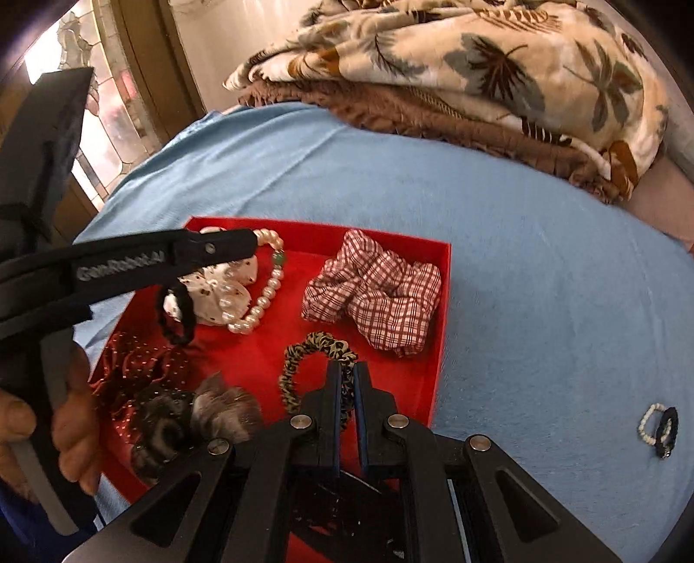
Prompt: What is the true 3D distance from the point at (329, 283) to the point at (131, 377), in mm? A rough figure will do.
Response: 157 millimetres.

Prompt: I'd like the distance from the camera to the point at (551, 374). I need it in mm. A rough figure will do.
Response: 142 millimetres.

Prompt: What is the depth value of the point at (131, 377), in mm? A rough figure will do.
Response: 137 millimetres.

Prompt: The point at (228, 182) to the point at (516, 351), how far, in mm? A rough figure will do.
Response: 380 millimetres.

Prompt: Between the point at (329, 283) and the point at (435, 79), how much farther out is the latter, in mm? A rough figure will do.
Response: 81 millimetres.

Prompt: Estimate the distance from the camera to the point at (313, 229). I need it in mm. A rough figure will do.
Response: 197 millimetres.

